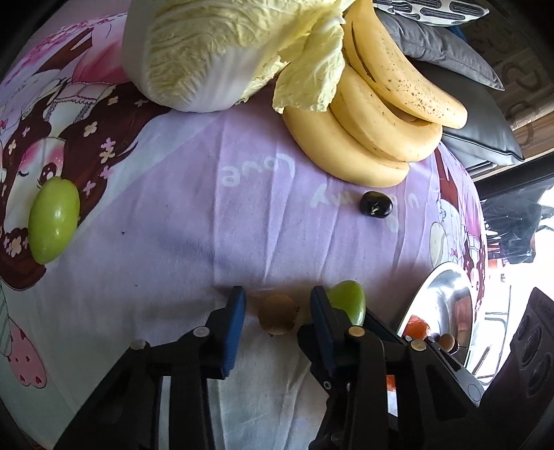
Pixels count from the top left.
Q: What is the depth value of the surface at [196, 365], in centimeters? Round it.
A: 6 cm
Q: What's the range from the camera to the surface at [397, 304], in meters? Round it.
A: 0.14 m
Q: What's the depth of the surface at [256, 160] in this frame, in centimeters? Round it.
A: 12 cm
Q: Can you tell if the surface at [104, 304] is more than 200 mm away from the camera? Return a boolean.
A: false
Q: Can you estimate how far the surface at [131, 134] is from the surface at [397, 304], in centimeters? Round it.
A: 22 cm
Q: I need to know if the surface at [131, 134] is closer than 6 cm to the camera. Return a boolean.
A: false
